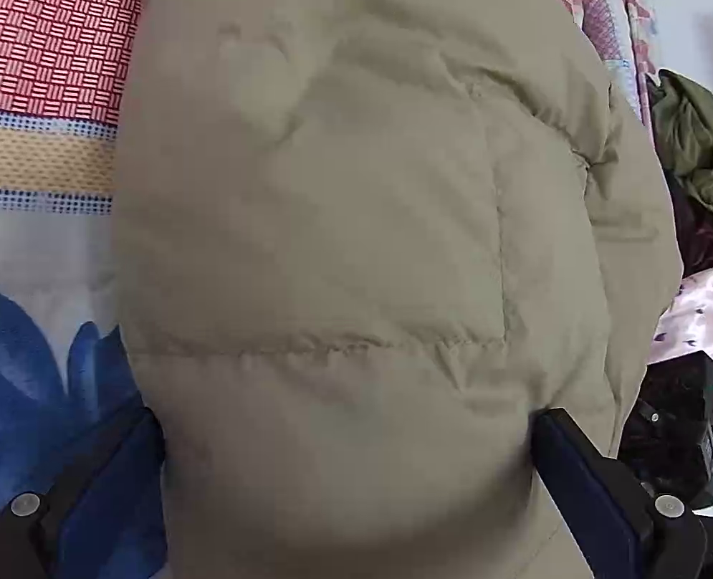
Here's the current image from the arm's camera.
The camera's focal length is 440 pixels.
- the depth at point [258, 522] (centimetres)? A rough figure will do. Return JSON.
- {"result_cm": 10}
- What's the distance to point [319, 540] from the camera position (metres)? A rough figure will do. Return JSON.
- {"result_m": 0.09}
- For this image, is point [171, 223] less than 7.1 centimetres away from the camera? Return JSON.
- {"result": false}
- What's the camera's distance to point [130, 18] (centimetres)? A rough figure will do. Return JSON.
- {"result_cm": 12}
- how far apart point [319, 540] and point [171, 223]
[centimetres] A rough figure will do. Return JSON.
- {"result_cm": 8}
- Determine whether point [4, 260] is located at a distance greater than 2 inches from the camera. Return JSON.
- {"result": true}
